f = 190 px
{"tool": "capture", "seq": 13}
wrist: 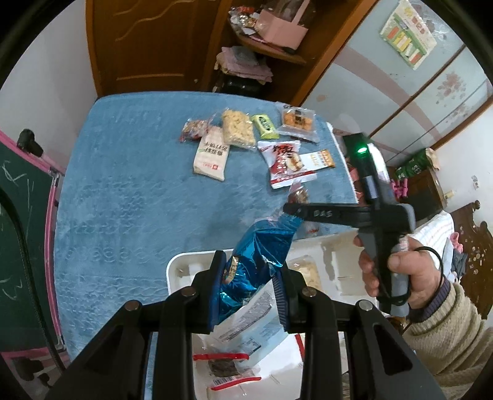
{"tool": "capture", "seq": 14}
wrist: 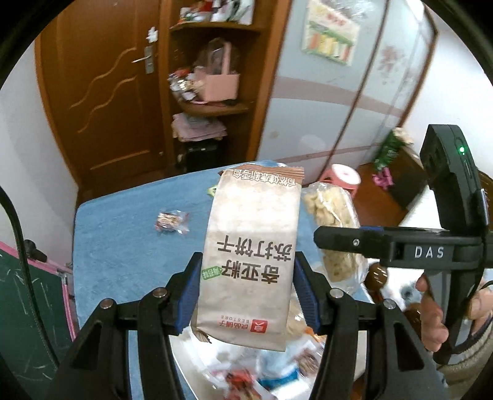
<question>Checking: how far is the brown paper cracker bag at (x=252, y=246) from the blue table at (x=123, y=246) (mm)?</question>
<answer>Best guess: 401 mm.</answer>
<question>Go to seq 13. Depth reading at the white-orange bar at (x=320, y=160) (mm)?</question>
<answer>Looks like 415 mm.</answer>
